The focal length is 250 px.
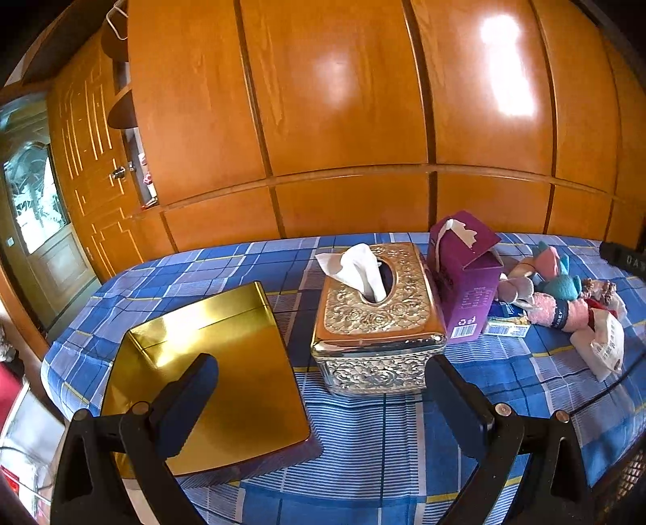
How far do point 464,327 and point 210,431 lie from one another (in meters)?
0.33

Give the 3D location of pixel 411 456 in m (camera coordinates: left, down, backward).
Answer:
(-0.084, 0.163, -0.179)

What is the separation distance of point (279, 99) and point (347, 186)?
0.860ft

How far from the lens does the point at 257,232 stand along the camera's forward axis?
2.114ft

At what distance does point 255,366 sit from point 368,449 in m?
0.18

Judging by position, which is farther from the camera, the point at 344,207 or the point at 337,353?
the point at 344,207

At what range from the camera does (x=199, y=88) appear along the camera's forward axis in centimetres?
42.0

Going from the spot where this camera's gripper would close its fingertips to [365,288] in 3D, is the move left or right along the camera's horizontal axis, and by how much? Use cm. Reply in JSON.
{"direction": "right", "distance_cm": 4.2}

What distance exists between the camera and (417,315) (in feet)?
0.65

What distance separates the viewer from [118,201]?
3.356 feet

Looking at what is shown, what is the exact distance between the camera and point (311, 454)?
188 millimetres

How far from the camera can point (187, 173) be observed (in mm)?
562

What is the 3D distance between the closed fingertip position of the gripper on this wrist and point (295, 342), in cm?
21.3

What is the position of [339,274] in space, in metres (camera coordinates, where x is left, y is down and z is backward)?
(-0.017, -0.007, -0.228)

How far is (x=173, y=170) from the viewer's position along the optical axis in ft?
1.83

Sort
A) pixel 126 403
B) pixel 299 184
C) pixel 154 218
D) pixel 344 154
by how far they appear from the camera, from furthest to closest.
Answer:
pixel 154 218
pixel 299 184
pixel 344 154
pixel 126 403

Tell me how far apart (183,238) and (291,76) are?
0.56 metres

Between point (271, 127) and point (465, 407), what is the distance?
1.948ft

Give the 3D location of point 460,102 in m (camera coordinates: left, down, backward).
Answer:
(-0.309, -0.398, -0.378)

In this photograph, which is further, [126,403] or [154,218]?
[154,218]

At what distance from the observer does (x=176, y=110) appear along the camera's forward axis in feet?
1.49

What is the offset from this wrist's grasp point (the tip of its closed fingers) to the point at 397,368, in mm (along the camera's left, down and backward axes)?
(-67, 41, -71)

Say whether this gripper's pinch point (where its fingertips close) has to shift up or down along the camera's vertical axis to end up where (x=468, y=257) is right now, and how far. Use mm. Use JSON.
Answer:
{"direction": "up", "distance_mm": 60}

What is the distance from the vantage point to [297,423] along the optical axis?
234mm

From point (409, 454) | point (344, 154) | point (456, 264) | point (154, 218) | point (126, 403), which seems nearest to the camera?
point (409, 454)

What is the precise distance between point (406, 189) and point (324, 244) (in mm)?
235

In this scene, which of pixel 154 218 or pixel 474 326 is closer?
pixel 474 326
